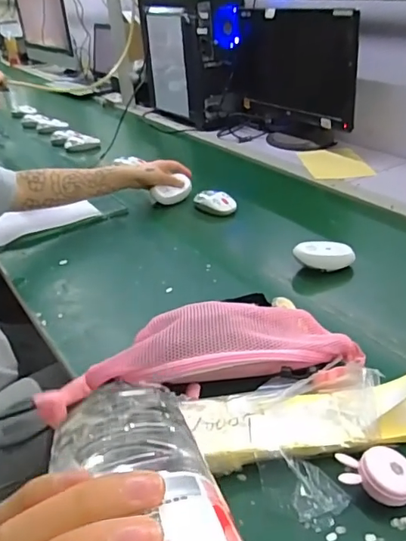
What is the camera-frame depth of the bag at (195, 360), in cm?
60.1
